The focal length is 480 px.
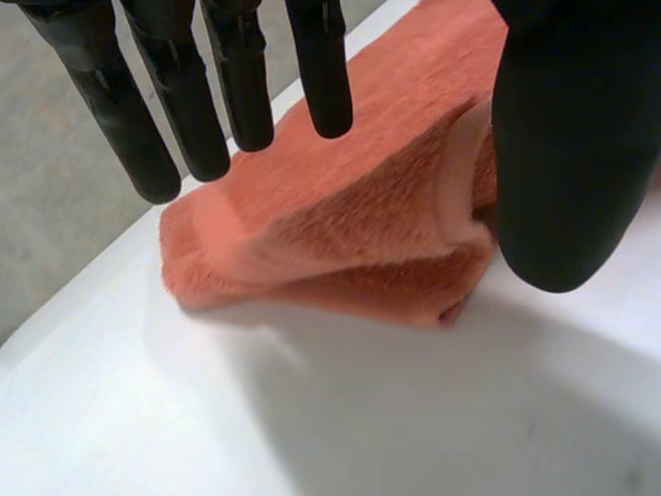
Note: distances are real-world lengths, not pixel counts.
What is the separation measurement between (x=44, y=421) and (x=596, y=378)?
317 millimetres

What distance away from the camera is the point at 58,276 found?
23.12 inches

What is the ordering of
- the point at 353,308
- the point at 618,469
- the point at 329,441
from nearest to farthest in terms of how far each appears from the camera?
the point at 618,469, the point at 329,441, the point at 353,308

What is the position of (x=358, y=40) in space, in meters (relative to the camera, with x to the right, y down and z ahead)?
(0.034, -0.256, 0.594)

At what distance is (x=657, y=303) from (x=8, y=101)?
62.1 centimetres

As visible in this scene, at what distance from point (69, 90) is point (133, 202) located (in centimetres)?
14.7

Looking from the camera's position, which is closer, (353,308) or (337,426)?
(337,426)

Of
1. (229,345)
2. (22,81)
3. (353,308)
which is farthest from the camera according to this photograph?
(22,81)

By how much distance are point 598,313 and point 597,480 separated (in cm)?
4.5

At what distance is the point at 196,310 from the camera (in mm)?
282

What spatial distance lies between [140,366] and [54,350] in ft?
0.599

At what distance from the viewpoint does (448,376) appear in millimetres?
144

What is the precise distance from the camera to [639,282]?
0.131 metres

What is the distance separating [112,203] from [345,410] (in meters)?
0.529

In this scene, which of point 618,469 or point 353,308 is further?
point 353,308

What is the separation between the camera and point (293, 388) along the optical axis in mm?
180

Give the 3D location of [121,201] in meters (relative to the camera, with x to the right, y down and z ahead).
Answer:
(-0.263, -0.059, 0.599)

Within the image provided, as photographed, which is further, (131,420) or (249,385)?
(131,420)

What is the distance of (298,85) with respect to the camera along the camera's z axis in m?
0.614

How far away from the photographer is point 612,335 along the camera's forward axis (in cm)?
12.4

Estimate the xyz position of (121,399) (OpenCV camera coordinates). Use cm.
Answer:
(-11.4, 8.2, 25.8)

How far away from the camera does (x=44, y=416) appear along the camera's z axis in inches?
12.02

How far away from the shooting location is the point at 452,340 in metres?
0.153
